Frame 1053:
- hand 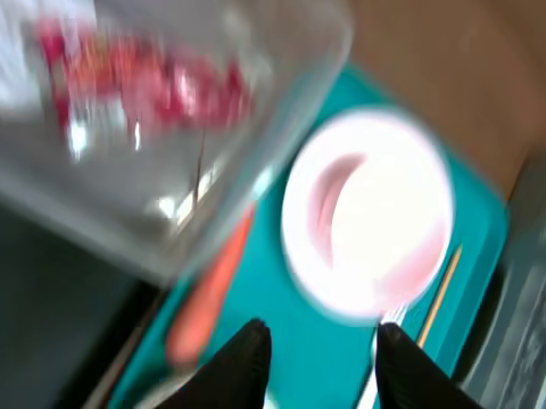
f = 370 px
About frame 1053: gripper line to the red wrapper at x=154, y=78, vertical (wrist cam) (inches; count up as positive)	1.6
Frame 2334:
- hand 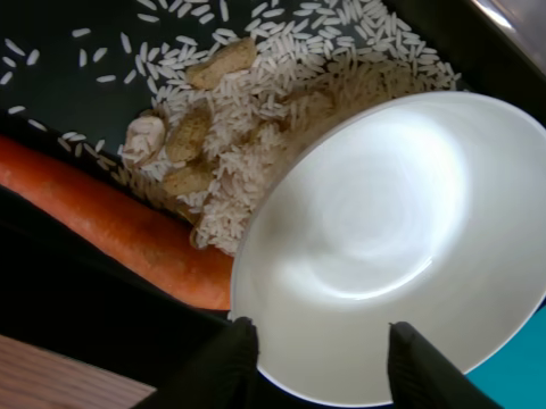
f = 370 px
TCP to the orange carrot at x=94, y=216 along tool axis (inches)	2.1
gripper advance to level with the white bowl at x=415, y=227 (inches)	2.9
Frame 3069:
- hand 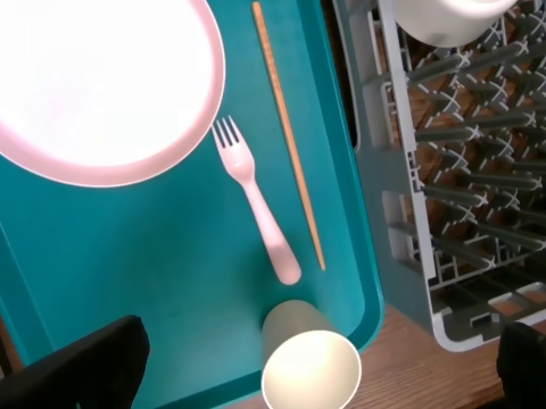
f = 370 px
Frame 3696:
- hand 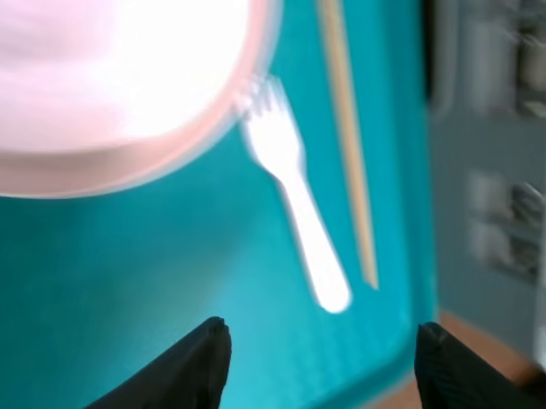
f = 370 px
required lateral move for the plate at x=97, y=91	left
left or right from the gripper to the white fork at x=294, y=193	left
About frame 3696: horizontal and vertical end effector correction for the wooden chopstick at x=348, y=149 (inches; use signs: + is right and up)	0.6, 0.1
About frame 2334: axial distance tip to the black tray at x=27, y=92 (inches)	2.8
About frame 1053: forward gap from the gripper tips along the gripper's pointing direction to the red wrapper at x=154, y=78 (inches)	7.2
